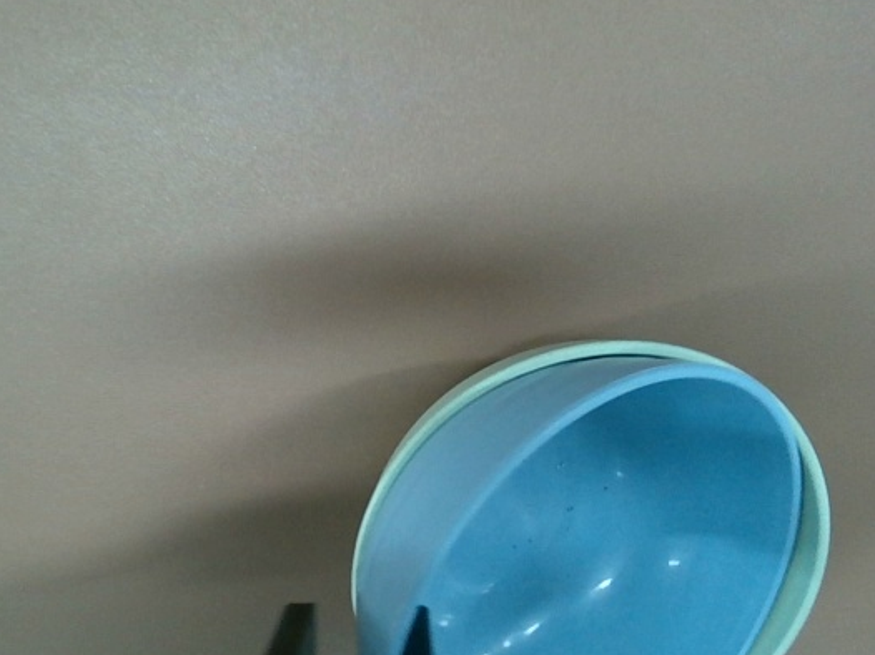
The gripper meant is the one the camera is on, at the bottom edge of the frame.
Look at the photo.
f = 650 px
1. Quick one: fingertip distance to the blue bowl at (622, 527) in cm?
around 9.6 cm
2. How big is the gap between the gripper tips and the green bowl at (807, 579) in cm?
around 13.1 cm
